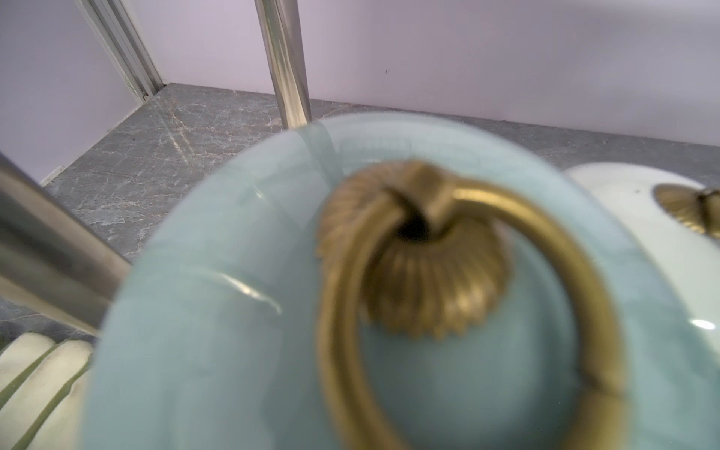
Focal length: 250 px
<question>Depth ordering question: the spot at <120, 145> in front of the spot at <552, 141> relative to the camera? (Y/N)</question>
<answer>Y</answer>
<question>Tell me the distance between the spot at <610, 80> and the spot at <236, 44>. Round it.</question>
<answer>Around 0.56 m.</answer>
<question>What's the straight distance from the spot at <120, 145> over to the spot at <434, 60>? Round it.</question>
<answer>Straight line: 0.44 m.</answer>
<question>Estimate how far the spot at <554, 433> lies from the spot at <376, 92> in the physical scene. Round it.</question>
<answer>Somewhere around 0.43 m.</answer>
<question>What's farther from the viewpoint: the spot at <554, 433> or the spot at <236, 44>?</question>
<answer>That's the spot at <236, 44>.</answer>
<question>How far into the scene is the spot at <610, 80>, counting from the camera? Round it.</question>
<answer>0.37 m.</answer>
